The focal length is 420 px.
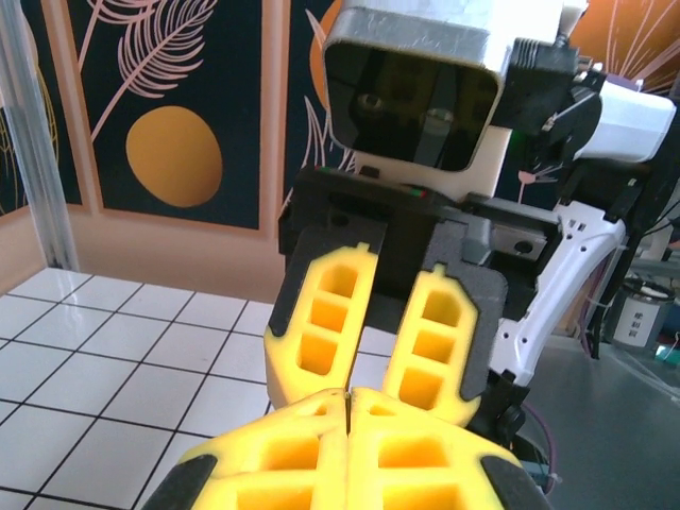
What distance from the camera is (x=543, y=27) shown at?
0.094 meters

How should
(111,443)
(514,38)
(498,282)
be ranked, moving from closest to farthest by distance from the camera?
(514,38), (498,282), (111,443)

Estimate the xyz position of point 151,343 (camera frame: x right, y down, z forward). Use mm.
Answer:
(-286, 132, 641)

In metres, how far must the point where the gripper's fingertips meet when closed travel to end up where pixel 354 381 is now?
0.541

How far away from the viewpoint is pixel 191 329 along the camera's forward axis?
68.2cm

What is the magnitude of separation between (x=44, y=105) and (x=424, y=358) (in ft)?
2.850

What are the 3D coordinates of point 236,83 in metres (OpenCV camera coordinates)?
(-0.163, -0.279, 0.672)

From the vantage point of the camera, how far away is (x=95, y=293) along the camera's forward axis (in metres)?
0.740

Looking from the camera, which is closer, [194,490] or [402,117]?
[194,490]

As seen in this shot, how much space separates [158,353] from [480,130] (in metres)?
0.625

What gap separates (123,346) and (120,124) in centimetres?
38.4

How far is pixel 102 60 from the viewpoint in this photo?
2.244 feet

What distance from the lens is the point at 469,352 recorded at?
115 millimetres

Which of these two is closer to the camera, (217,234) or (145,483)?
(145,483)

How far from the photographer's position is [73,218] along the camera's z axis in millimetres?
824

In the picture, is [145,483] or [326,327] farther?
[145,483]

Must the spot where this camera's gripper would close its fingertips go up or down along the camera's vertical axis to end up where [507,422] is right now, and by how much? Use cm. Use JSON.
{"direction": "down", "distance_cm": 13.4}

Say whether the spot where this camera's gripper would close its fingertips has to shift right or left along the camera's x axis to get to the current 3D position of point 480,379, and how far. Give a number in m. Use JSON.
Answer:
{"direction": "right", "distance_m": 0.037}

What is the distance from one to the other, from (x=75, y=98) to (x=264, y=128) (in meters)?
0.335

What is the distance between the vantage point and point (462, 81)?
96 millimetres

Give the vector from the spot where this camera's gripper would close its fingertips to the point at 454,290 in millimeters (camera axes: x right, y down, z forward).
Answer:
(33, -24, 30)

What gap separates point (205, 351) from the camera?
640mm

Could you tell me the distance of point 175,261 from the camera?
82.9 cm

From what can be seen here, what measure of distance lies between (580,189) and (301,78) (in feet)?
1.427

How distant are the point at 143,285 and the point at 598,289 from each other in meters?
0.807

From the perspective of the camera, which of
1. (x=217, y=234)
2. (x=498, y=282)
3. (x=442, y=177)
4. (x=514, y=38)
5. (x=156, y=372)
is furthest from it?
(x=217, y=234)

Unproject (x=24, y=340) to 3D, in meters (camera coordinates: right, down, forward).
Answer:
(-0.465, 0.124, 0.618)
